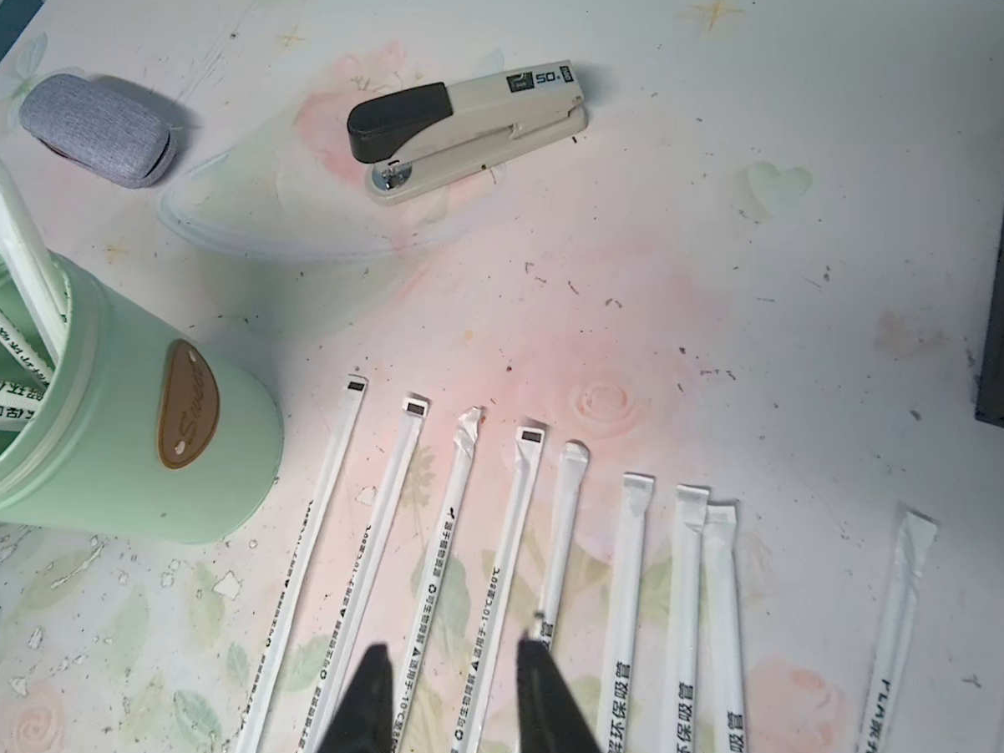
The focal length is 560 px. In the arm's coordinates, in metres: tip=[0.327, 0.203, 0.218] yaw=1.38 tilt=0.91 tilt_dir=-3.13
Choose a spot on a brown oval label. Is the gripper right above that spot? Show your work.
Brown oval label: at (190, 406)
Spot straight below the gripper: (547, 632)
Gap right in the picture ≈ -0.155 m
Gap up in the picture ≈ 0.091 m
Picture right, in the arm's axes = (cos(yaw), sin(yaw)) = (cos(1.38), sin(1.38)) = (0.190, 0.982)
Picture up, in the arm's axes = (-sin(yaw), cos(yaw)) = (-0.982, 0.190)
Move = gap right × picture right + gap up × picture up = -0.155 × (0.190, 0.982) + 0.091 × (-0.982, 0.190) = (-0.119, -0.135) m
Target = tip + move = (0.327, 0.203) + (-0.119, -0.135) = (0.208, 0.068) m
Length of the move = √((-0.119)² + (-0.135)²) = 0.180 m
Lined up (within 0.02 m)? 0.180 ≥ 0.02, so no
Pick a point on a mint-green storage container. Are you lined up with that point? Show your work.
Mint-green storage container: at (144, 452)
Spot straight below the gripper: (547, 632)
Gap right in the picture ≈ -0.162 m
Gap up in the picture ≈ 0.068 m
Picture right, in the arm's axes = (cos(yaw), sin(yaw)) = (cos(1.38), sin(1.38)) = (0.190, 0.982)
Picture up, in the arm's axes = (-sin(yaw), cos(yaw)) = (-0.982, 0.190)
Move = gap right × picture right + gap up × picture up = -0.162 × (0.190, 0.982) + 0.068 × (-0.982, 0.190) = (-0.098, -0.146) m
Target = tip + move = (0.327, 0.203) + (-0.098, -0.146) = (0.229, 0.057) m
Length of the move = √((-0.098)² + (-0.146)²) = 0.176 m
Lined up (within 0.02 m)? 0.176 ≥ 0.02, so no
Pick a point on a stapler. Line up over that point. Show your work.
Stapler: at (428, 134)
Spot straight below the gripper: (547, 632)
Gap right in the picture ≈ -0.051 m
Gap up in the picture ≈ 0.262 m
Picture right, in the arm's axes = (cos(yaw), sin(yaw)) = (cos(1.38), sin(1.38)) = (0.190, 0.982)
Picture up, in the arm's axes = (-sin(yaw), cos(yaw)) = (-0.982, 0.190)
Move = gap right × picture right + gap up × picture up = -0.051 × (0.190, 0.982) + 0.262 × (-0.982, 0.190) = (-0.267, 0.000) m
Target = tip + move = (0.327, 0.203) + (-0.267, 0.000) = (0.060, 0.203) m
Length of the move = √((-0.267)² + 0.000²) = 0.267 m
Lined up before the move (within 0.02 m)? 0.267 ≥ 0.02, so no
